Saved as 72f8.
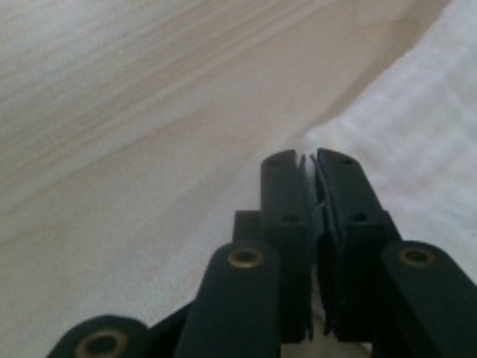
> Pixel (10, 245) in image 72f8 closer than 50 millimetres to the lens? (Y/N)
N
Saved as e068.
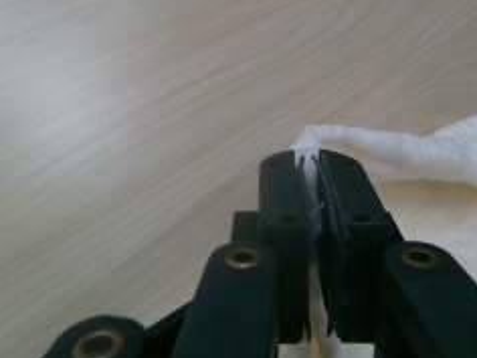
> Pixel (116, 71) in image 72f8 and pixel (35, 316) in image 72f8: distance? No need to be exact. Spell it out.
seventy-two millimetres
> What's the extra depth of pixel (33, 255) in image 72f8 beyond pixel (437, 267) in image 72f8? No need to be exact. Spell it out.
forty-two millimetres
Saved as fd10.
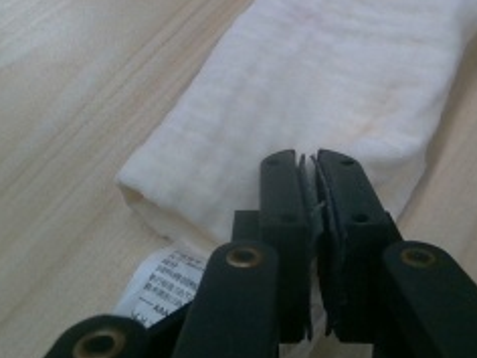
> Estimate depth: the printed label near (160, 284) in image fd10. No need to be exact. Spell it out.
ninety-six millimetres
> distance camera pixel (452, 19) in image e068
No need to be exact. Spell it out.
three hundred sixty-eight millimetres
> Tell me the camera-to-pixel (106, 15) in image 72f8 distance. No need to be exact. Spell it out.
one hundred forty-five millimetres
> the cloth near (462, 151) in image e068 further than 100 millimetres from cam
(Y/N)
Y
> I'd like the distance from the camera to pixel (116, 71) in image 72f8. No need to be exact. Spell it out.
one hundred thirty-four millimetres
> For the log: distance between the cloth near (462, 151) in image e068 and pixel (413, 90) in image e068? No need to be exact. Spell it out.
ninety-five millimetres
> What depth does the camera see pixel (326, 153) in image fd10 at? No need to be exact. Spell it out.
ninety-six millimetres
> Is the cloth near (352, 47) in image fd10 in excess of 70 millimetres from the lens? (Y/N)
Y
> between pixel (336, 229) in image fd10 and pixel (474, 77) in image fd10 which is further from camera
pixel (474, 77) in image fd10
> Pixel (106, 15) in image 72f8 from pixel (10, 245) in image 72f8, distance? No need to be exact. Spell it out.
seventy-nine millimetres
